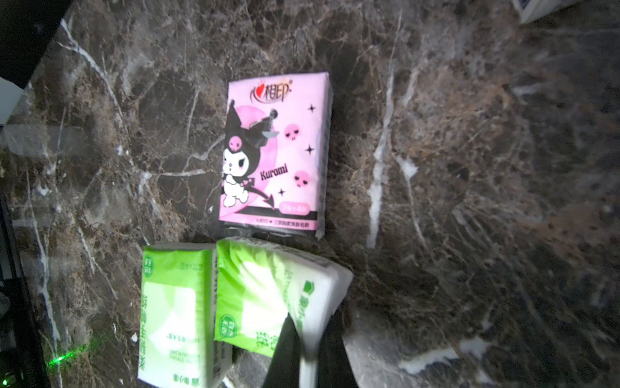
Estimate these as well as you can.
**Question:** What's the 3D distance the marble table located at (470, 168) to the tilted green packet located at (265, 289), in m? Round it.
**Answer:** 0.10 metres.

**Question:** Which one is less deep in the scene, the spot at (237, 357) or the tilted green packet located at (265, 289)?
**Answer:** The tilted green packet located at (265, 289).

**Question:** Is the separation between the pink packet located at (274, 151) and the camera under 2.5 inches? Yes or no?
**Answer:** No.

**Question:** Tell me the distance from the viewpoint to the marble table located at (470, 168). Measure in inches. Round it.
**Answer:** 4 inches.

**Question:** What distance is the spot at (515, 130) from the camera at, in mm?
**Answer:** 94 millimetres.

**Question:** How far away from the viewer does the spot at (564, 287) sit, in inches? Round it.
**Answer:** 3 inches.

